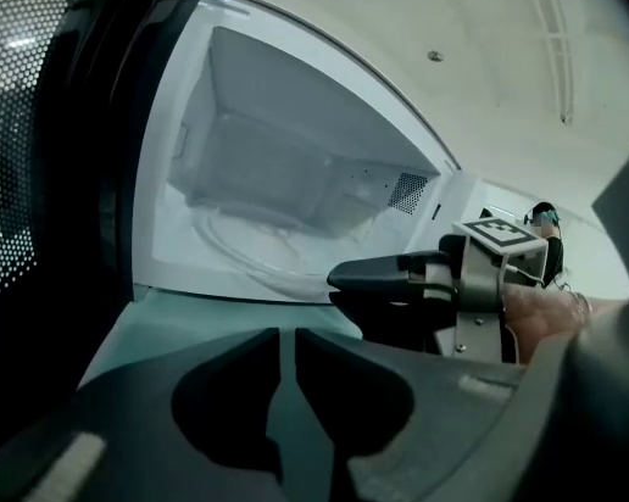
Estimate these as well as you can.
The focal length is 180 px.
| real distance the point at [145, 129] to the point at [366, 143] | 25.0 cm |
| the point at [199, 180] depth from viewpoint | 29.3 cm |
| more distant: the point at [366, 143] or the point at [145, 129] | The point at [366, 143] |
| farther item, the point at [187, 340] vs the point at [287, 123] | The point at [287, 123] |
